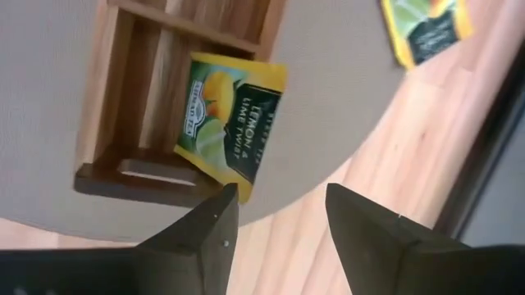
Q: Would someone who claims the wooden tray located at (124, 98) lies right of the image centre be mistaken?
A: yes
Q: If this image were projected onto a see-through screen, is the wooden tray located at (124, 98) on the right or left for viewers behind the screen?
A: right
